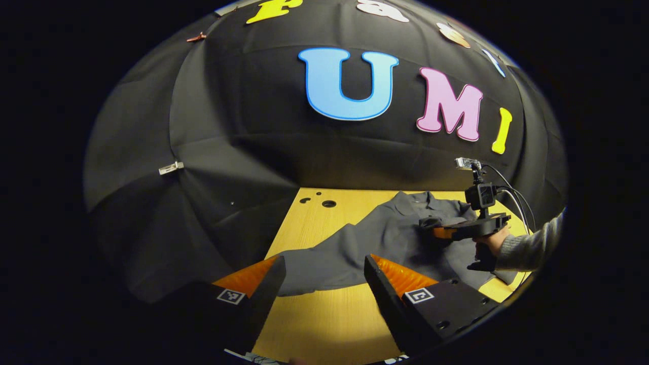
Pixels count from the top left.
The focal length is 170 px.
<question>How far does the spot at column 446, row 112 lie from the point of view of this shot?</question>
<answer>42.3 centimetres</answer>
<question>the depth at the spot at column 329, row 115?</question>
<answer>47.9 centimetres</answer>
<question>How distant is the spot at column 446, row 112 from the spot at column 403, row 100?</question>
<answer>19.6 centimetres</answer>
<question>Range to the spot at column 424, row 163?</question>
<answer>57.7 centimetres</answer>
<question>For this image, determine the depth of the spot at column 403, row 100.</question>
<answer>43.4 centimetres</answer>
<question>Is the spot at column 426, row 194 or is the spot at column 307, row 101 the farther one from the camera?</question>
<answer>the spot at column 426, row 194</answer>
